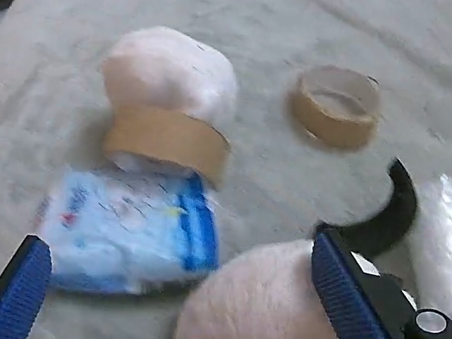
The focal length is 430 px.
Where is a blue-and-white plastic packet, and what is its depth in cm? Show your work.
Location: (120, 232)
Edge pixels: (36, 230), (217, 234)
Size in the image = sqrt((217 - 36)**2 + (234 - 230)**2) = 181 px
Physical size ~ 7.1 cm
Distance from the camera = focal length * physical size / size in the image = 430 * 7.1 / 181 = 16.9 cm
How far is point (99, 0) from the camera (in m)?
0.354
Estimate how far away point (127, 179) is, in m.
0.181
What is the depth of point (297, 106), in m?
0.232
